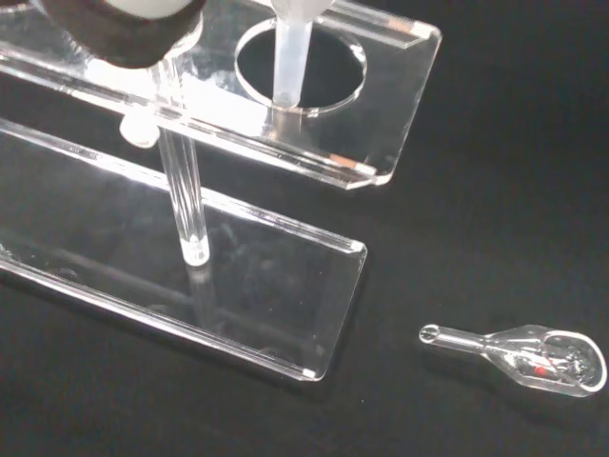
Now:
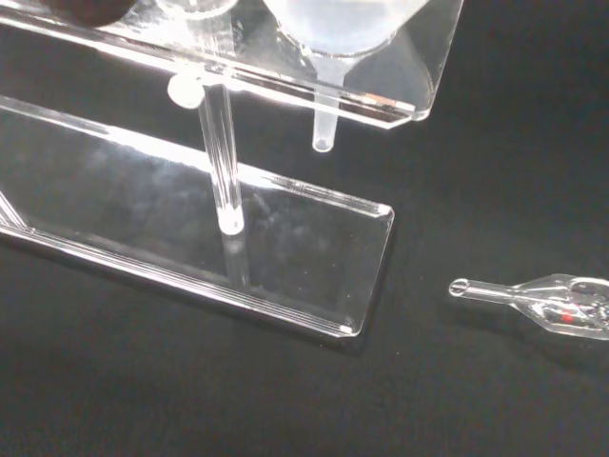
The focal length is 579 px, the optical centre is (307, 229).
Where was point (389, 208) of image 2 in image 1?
[362, 245]
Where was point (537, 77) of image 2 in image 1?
[523, 113]
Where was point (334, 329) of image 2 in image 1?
[296, 373]
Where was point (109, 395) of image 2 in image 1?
[54, 434]
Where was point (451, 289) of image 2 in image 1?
[421, 335]
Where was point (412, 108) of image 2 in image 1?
[372, 171]
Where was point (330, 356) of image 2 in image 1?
[291, 401]
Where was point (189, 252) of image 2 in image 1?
[151, 282]
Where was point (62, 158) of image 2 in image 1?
[24, 174]
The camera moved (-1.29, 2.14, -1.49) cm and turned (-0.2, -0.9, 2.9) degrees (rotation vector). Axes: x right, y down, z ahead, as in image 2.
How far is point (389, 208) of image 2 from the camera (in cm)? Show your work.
In image 1: (362, 245)
Lens distortion: small
Without the rotation = (362, 245) rotated by (0.2, 0.9, -2.9) degrees = (372, 240)
Disparity in y = 240 − 208 = 32 px
Pixels from centre = 240 − 229 = 11 px
Depth = (focal length × move down − pixels from centre × move ahead) / disparity = (579 × 2.14 − 11 × (-1.49)) / 32 = (1239.06 − (-16.39)) / 32 = 1255.45 / 32 = 39.2 cm
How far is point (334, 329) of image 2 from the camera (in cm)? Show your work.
In image 1: (296, 373)
Lens distortion: small
Without the rotation = (296, 373) rotated by (0.2, 0.9, -2.9) degrees = (312, 371)
Disparity in y = 371 − 329 = 42 px
Pixels from centre = 371 − 229 = 142 px
Depth = (focal length × move down − pixels from centre × move ahead) / disparity = (579 × 2.14 − 142 × (-1.49)) / 42 = (1239.06 − (-211.58)) / 42 = 1450.64 / 42 = 34.5 cm
